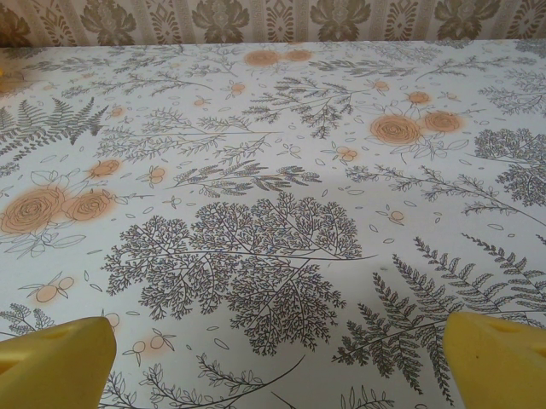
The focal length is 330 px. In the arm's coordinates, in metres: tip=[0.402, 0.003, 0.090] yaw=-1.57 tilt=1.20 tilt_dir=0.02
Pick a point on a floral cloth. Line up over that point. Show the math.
Floral cloth: pixel (277, 215)
Where the gripper would land: (288, 399)
Offset right in the picture ≈ -0.003 m
Offset up in the picture ≈ 0.108 m
Picture right, in the arm's axes = (cos(yaw), sin(yaw)) = (cos(-1.57), sin(-1.57)) = (0.001, -1.000)
Picture up, in the arm's axes = (-sin(yaw), cos(yaw)) = (1.000, 0.001)
Move = offset right × picture right + offset up × picture up = -0.003 × (0.001, -1.000) + 0.108 × (1.000, 0.001) = (0.108, 0.003) m
Goal = tip + move = (0.402, 0.003) + (0.108, 0.003) = (0.510, 0.006) m
Distance to move = √(0.108² + 0.003²) = 0.108 m
Already lined up (within 0.02 m)? 0.108 ≥ 0.02, so no
